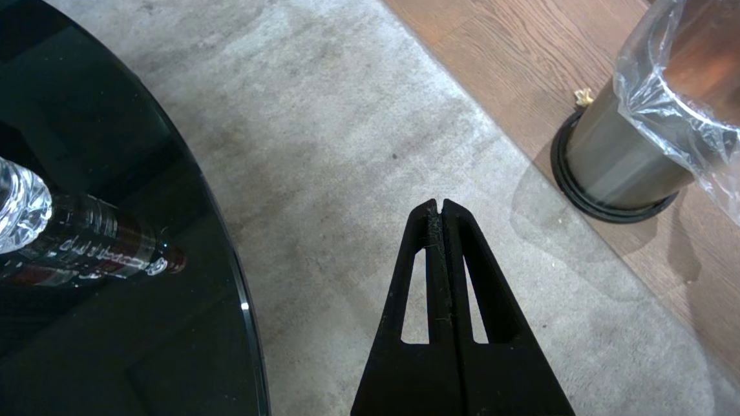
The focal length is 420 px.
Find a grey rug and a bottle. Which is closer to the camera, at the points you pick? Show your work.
Grey rug: pixel (335, 131), depth ≈ 80.1 cm
Bottle: pixel (19, 194), depth ≈ 28.3 cm
Compare the depths: 28.3 < 80.1
Answer: bottle
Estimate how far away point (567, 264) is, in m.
0.73
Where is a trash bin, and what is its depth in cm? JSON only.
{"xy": [697, 116], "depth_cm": 44.6}
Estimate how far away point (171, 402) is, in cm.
26.4
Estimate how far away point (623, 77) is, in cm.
46.7
